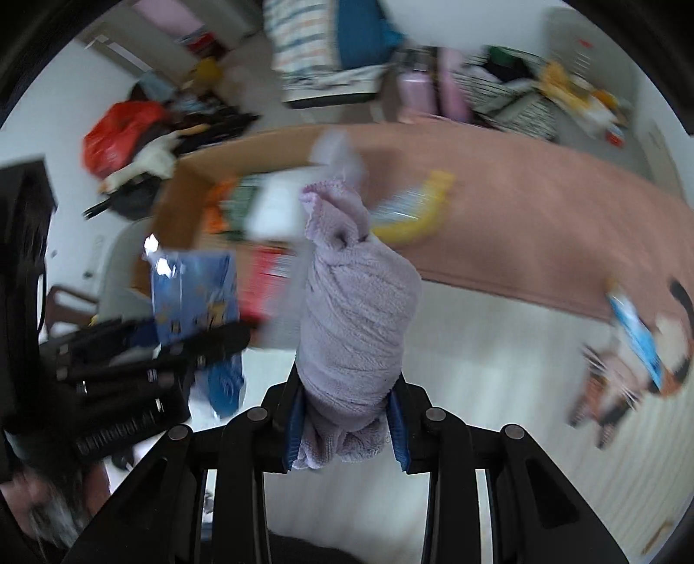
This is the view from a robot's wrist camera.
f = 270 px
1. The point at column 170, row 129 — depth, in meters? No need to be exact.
Close to 1.26 m.
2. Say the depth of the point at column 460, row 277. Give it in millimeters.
It's about 268 mm away.
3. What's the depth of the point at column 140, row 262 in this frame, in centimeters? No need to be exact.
About 36 cm from the camera.
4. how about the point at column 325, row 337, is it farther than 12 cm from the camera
No.
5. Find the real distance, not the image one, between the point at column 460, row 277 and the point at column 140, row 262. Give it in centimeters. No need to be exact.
Straight line: 49 cm.
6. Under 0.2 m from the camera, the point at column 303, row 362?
Yes.
